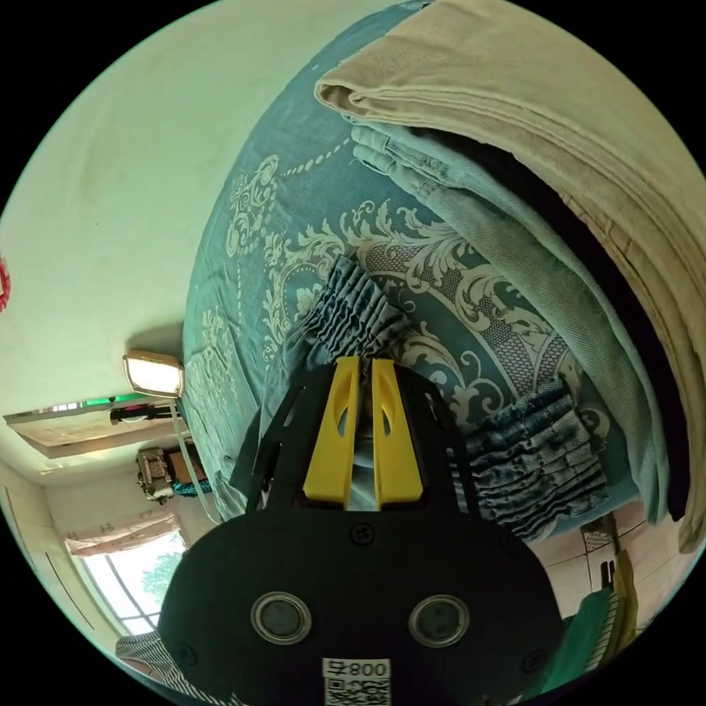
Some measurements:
Tell me by how much the point at x=215, y=333 is farther from the camera than the point at x=303, y=222. No need to be exact. Answer: Something like 30cm.
How far back from the lens is the point at x=339, y=196? No need to be exact. Answer: 22cm.
Next: the point at x=204, y=355 or the point at x=415, y=250, which is closer to the camera? Answer: The point at x=415, y=250 is nearer the lens.
